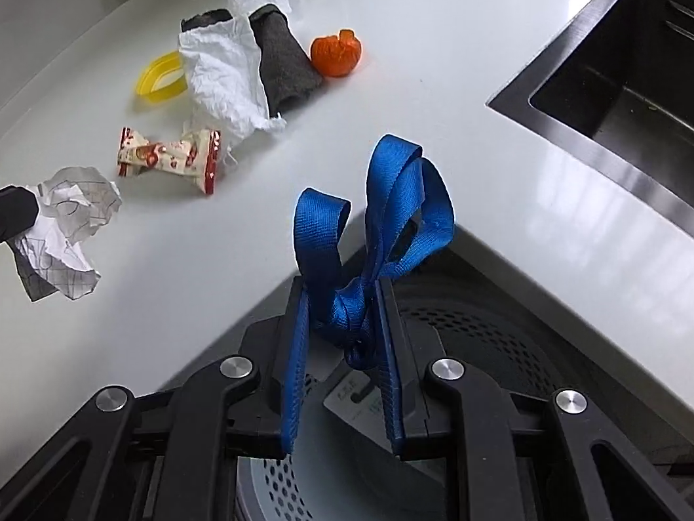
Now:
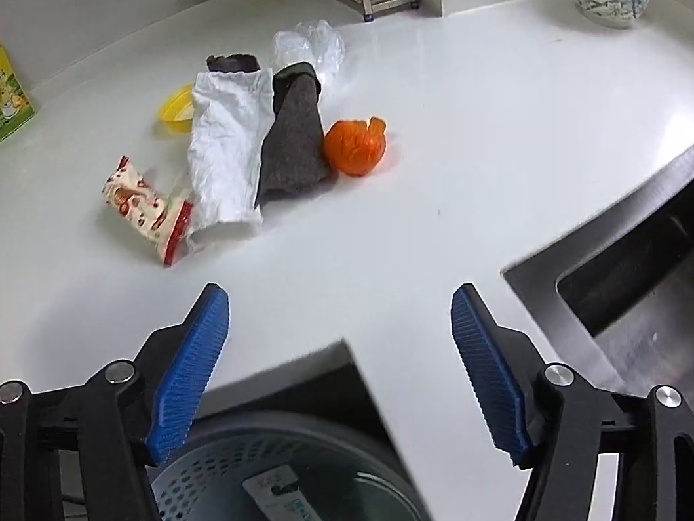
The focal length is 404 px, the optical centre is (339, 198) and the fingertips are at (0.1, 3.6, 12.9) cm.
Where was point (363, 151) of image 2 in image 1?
[348, 50]
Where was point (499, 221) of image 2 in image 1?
[468, 75]
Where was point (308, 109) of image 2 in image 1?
[287, 37]
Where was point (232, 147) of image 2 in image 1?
[232, 83]
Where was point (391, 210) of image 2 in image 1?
[383, 90]
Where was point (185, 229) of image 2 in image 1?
[220, 152]
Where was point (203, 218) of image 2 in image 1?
[238, 133]
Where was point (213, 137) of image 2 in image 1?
[212, 80]
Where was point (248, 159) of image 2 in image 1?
[249, 88]
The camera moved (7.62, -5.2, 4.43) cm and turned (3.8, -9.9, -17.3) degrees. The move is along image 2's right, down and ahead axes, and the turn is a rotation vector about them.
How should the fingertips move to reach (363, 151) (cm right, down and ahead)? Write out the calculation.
Match in image 1: (348, 50)
Lens distortion: small
Corrected for the turn = (348, 50) rotated by (-3.8, 9.9, 17.3) degrees = (457, 96)
Parallax in x = 457 - 363 = 94 px
Pixels from centre = 457 - 339 = 118 px
Depth = (focal length × move right - pixels from centre × move ahead) / parallax = (404 × 7.62 - 118 × 4.43) / 94 = (3078.48 - 522.74) / 94 = 2555.74 / 94 = 27.2 cm
Right of the camera = (x - centre x) × depth / focal length = (363 - 339) × 27.2 / 404 = 1.6 cm
Down from the camera = (y - centre y) × depth / focal length = (151 - 198) × 27.2 / 404 = -3.2 cm
Offset = (right, down, depth) - fingertips = (1.6, -3.2, 27.2) - (0.1, 3.6, 12.9) = (1.5, -6.8, 14.3) cm
Between the fingers? no
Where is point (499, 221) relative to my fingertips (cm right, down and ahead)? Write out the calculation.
Match in image 1: (468, 75)
Lens distortion: too large to triangulate
Depth by eye ≈ 24.2 cm
Right of the camera ≈ 10.1 cm
Down from the camera ≈ 1.4 cm
Offset = (right, down, depth) - fingertips = (10.1, 1.4, 24.2) - (0.1, 3.6, 12.9) = (10.0, -2.2, 11.3) cm
Between the fingers? no
